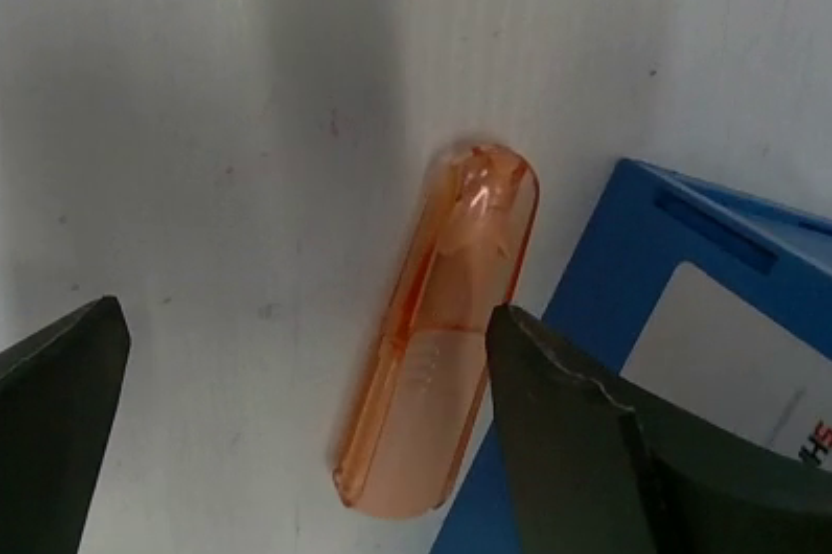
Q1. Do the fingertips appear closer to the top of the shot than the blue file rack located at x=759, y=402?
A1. Yes.

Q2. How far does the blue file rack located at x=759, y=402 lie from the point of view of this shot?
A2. Somewhere near 5.1 inches.

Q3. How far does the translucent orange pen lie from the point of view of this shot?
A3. Somewhere near 6.5 inches.

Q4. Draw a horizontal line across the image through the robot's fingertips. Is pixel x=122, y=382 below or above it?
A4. In the image, pixel x=122, y=382 is below the robot's fingertips.

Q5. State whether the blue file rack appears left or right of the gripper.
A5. I'd say right.

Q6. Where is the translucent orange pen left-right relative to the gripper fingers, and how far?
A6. Approximately 1.0 inches right.

